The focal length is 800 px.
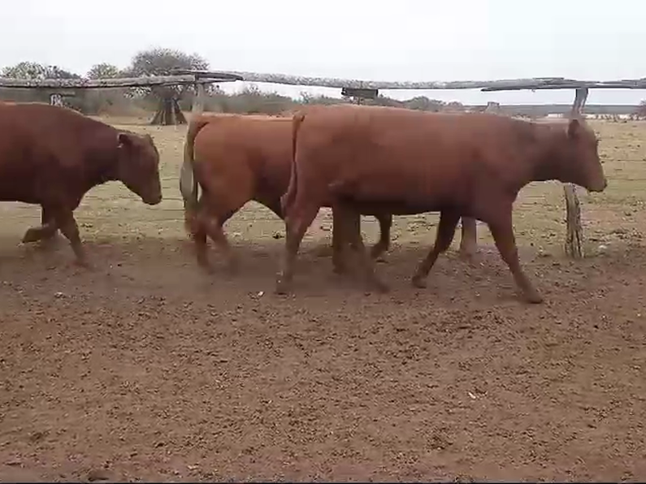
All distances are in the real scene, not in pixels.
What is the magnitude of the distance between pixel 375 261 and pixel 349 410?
3603 millimetres

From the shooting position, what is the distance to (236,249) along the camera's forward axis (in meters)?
8.65

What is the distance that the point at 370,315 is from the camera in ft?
21.0

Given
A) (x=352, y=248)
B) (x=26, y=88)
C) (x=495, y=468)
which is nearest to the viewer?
(x=495, y=468)

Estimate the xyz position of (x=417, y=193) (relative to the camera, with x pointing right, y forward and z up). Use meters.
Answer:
(0.81, 6.84, 0.42)

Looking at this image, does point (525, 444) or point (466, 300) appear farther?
point (466, 300)

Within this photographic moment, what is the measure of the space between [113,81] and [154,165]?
146cm

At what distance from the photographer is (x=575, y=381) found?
5.15 metres

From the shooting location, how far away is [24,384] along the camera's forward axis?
16.9ft

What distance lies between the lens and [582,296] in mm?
6905

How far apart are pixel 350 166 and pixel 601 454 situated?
11.4 feet

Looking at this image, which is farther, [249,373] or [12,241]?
[12,241]

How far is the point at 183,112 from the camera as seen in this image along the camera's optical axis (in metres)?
11.5

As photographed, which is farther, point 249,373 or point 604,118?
point 604,118

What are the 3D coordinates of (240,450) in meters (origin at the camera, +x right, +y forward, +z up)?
(-0.43, 4.24, -1.10)

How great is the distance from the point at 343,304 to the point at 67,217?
293cm

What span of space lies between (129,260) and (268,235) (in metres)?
1.97

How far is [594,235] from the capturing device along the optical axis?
9329 millimetres

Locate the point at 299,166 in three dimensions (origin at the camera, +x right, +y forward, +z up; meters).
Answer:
(-0.20, 6.99, 0.66)

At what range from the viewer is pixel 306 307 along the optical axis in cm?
662

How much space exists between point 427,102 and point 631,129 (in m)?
5.85

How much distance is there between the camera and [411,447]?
4241 millimetres

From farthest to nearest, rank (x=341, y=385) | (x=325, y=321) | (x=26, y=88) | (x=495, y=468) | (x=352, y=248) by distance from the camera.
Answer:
(x=26, y=88) > (x=352, y=248) > (x=325, y=321) > (x=341, y=385) > (x=495, y=468)
